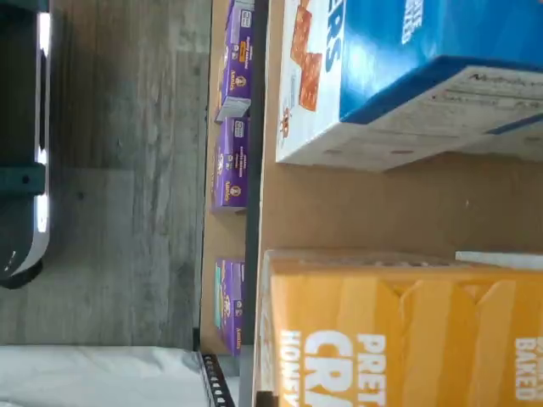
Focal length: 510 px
Between the surface at (x=357, y=28) and the surface at (x=198, y=197), the greater distance from the camera belongs to the surface at (x=198, y=197).
The distance from the camera to the surface at (x=111, y=244) is 1.001 metres.
The z-distance from the camera to the surface at (x=395, y=33) is 0.156 metres.
